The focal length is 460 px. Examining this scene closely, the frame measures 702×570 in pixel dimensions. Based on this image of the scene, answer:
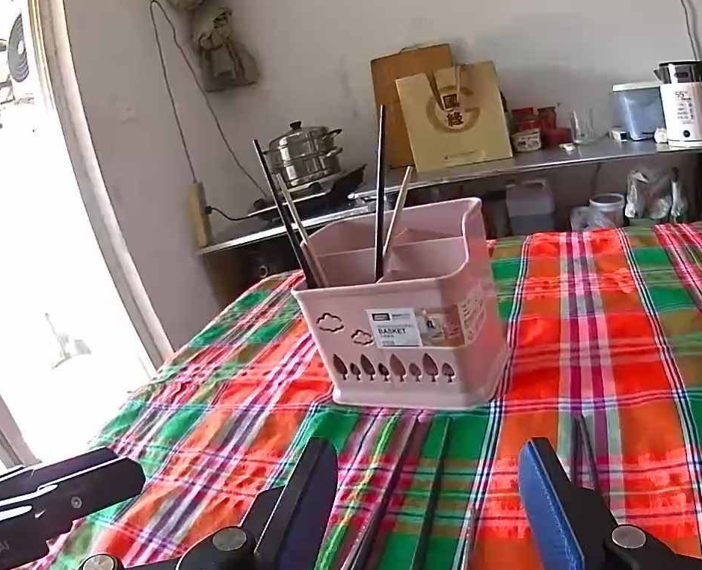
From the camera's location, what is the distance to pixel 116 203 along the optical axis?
1.361 metres

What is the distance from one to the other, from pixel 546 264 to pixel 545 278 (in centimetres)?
4.5

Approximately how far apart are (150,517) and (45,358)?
406.5 centimetres

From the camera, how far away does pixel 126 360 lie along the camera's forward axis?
5.164 feet

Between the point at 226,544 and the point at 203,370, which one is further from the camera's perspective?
the point at 203,370

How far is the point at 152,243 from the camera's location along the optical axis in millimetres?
1480

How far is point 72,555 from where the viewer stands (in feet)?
0.970

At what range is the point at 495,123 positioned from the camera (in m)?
1.304

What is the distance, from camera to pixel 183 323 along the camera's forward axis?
1.577m

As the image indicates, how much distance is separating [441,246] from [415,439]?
0.145 meters

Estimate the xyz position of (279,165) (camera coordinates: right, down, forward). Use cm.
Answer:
(-25.5, -41.8, 156.7)

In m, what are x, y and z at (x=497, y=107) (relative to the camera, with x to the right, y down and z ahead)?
(0.426, -0.552, 1.285)

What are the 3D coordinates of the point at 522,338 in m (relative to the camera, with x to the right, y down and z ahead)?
(0.154, 0.047, 0.393)

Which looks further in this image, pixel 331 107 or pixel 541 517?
pixel 331 107

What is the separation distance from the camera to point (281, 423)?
392 millimetres

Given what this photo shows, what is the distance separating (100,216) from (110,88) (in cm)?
43.7

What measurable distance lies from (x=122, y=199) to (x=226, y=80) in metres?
0.709

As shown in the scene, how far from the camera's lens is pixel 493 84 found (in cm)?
125.7

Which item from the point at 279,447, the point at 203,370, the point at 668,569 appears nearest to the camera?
the point at 668,569

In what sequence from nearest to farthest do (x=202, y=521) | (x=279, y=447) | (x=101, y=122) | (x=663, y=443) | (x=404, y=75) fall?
1. (x=663, y=443)
2. (x=202, y=521)
3. (x=279, y=447)
4. (x=101, y=122)
5. (x=404, y=75)

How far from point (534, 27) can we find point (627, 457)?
1.579 m

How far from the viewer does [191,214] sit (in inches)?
63.80
